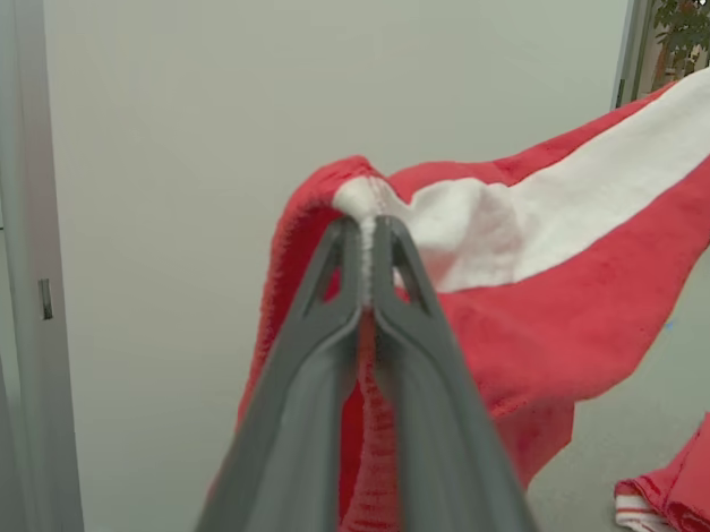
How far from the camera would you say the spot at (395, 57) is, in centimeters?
approx. 60.3 centimeters

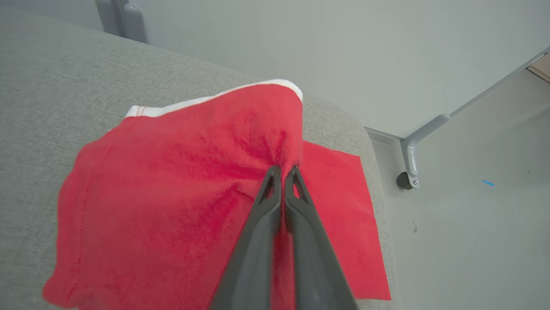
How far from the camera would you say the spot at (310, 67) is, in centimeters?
approx. 59.5 centimeters

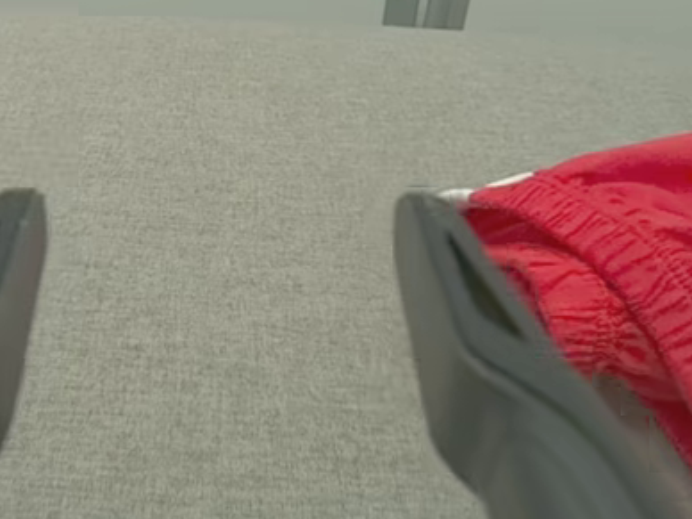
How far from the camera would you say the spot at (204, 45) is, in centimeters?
approx. 45.8 centimeters

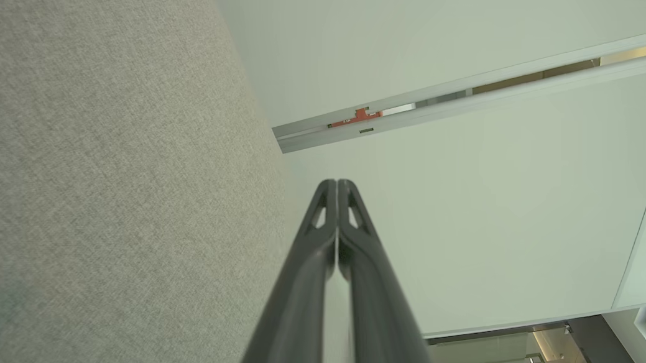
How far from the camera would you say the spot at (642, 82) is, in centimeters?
approx. 64.4 centimeters

